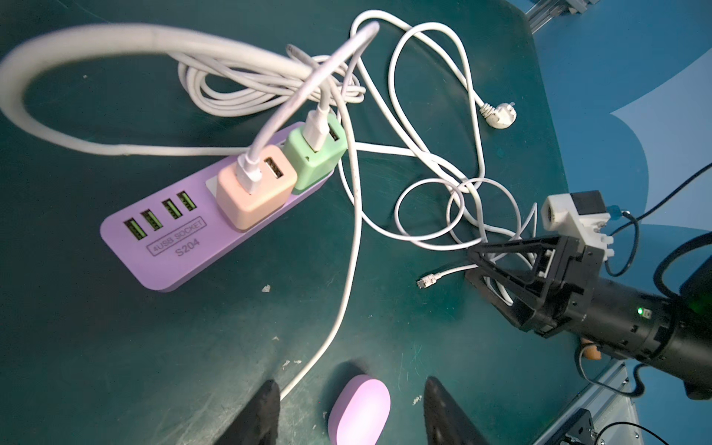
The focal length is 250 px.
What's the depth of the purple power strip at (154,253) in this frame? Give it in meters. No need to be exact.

0.15 m

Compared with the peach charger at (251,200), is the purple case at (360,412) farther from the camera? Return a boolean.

True

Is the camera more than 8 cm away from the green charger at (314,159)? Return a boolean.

True

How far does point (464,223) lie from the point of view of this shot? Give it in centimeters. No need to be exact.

33 cm

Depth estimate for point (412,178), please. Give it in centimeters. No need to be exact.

30 cm

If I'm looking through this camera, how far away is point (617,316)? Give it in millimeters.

206 mm

